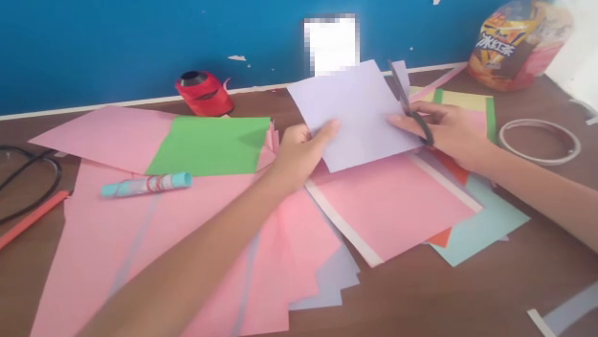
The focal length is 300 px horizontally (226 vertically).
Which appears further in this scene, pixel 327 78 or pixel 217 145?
pixel 217 145

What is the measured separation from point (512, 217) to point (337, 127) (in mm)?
230

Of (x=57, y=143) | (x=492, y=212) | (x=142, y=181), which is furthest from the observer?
(x=57, y=143)

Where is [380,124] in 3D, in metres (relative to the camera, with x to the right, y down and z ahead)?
(0.100, -0.071, 0.357)

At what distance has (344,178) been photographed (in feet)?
1.249

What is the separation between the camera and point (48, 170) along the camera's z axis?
47.9 cm

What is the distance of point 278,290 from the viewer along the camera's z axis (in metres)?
0.335

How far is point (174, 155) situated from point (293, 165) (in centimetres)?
19.9

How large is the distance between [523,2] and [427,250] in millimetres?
443

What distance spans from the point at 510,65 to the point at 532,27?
0.070 m

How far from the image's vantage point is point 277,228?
14.70 inches

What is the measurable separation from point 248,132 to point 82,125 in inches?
10.87

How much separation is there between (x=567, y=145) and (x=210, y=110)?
50.4cm

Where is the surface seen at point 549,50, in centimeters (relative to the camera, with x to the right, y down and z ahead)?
(32.8, -20.0, 33.7)

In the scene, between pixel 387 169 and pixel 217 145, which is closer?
pixel 387 169

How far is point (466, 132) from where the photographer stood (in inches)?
12.62

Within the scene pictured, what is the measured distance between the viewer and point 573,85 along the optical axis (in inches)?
15.39

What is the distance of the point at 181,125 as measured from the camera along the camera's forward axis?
482 millimetres

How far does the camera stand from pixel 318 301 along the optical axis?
12.71 inches

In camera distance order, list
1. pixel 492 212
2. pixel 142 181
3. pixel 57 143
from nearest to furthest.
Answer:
pixel 492 212 < pixel 142 181 < pixel 57 143

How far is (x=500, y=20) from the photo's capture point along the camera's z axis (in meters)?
0.329

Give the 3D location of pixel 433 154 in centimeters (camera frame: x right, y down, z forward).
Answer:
(17.4, -2.4, 38.0)

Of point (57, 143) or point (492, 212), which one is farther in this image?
point (57, 143)
